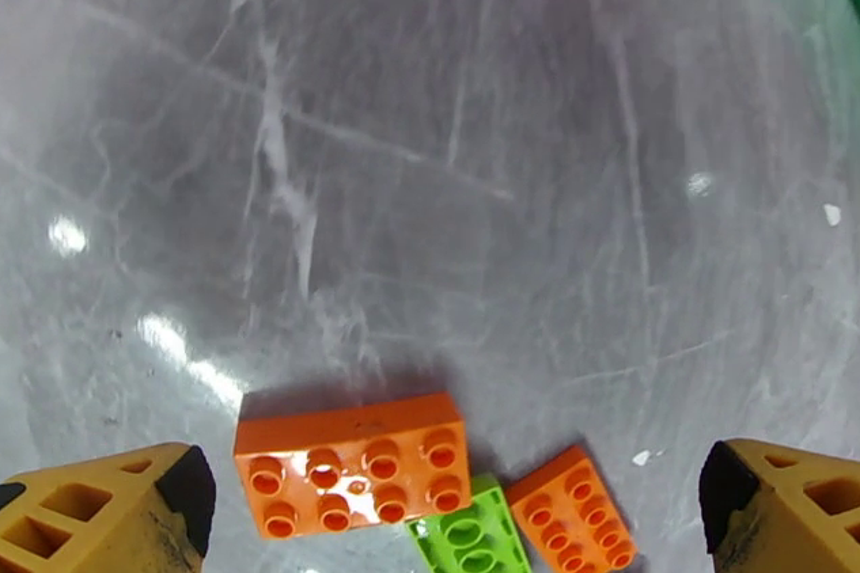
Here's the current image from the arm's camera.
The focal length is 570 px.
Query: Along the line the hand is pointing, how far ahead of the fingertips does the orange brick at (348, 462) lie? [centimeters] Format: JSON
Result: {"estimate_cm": 3.2}
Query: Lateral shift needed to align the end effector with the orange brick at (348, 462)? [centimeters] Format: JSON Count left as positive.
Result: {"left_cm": 3.2}
